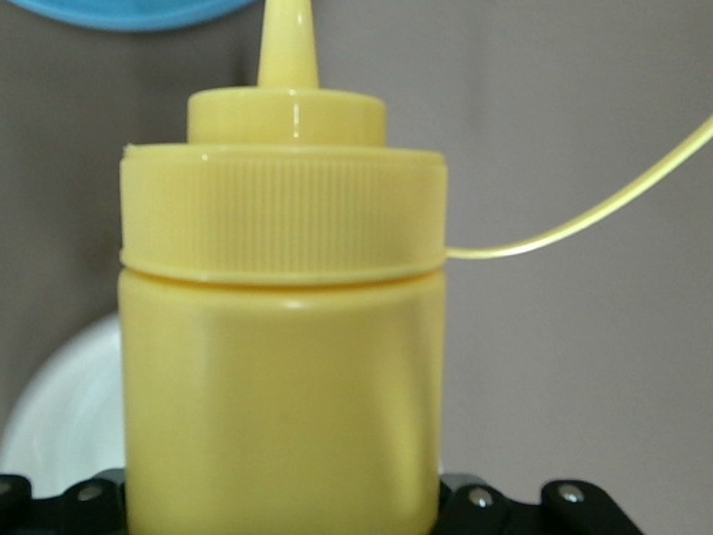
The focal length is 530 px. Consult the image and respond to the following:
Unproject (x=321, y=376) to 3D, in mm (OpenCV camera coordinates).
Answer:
(-5, 15, 73)

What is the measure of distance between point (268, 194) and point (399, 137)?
0.613 ft

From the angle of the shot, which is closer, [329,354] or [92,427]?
[329,354]

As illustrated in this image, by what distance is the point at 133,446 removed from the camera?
8.3 centimetres

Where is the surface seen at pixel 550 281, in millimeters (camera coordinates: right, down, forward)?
(97, 7, 269)

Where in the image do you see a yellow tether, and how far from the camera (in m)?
(616, 202), 0.264 m

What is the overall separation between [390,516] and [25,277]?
0.719 ft

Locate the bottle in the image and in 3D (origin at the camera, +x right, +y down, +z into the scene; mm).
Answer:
(284, 354), at (-10, 12, 71)

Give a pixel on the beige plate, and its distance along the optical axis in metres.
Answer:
[65, 410], 0.241 metres

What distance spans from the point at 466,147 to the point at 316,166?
195 mm

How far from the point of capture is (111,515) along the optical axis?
3.84 inches

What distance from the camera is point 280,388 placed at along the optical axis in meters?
0.072

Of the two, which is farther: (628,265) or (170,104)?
(628,265)

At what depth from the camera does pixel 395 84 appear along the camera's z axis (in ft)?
0.785

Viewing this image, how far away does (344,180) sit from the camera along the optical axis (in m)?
0.070

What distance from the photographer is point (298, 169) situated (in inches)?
2.66

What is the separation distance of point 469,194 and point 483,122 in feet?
0.111

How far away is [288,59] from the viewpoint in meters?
0.083

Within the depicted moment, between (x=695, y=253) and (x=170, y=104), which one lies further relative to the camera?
(x=695, y=253)

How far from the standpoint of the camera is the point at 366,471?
0.080m
